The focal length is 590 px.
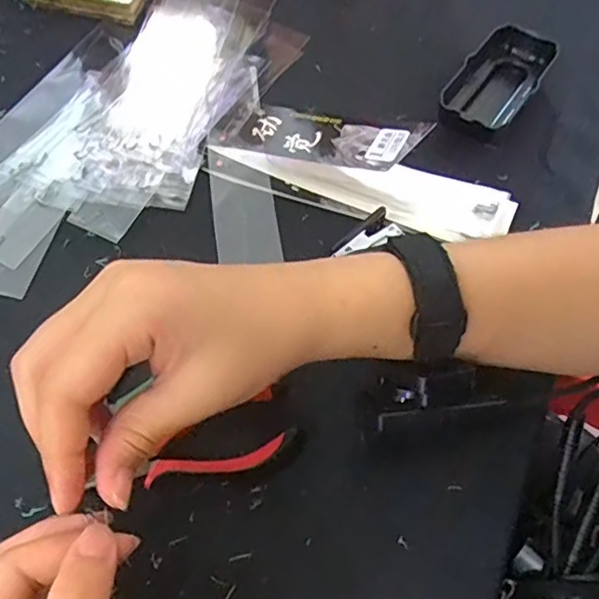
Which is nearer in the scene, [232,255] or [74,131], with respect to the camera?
[232,255]

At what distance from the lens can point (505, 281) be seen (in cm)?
29.5

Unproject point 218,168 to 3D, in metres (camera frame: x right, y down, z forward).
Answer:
(-0.055, -0.090, 0.409)

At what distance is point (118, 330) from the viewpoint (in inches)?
8.49

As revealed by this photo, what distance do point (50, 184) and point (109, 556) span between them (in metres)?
0.263

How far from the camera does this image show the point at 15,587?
0.712ft

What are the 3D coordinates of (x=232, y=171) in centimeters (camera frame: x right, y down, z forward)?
(-4.5, -8.7, 40.6)

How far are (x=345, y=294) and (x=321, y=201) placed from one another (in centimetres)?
15.3

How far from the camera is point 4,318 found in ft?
1.157

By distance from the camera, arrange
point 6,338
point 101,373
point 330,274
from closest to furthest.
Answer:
point 101,373 → point 330,274 → point 6,338

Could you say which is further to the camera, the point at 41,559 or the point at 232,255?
the point at 232,255

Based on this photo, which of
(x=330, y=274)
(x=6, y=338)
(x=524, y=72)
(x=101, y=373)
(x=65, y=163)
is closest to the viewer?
(x=101, y=373)

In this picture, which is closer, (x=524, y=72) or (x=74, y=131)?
(x=74, y=131)

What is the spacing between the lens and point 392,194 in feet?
1.303

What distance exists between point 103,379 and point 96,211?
19.8cm

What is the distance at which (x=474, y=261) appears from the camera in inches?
11.66

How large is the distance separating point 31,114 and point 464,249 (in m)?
0.329

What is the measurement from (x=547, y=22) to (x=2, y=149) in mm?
515

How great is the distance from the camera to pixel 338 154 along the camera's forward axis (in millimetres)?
378

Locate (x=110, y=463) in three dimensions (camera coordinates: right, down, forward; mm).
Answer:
(-71, 62, 223)

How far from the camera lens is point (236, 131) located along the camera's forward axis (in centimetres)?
41.5

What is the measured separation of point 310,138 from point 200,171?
0.255ft

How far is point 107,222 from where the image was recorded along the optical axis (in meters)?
0.379
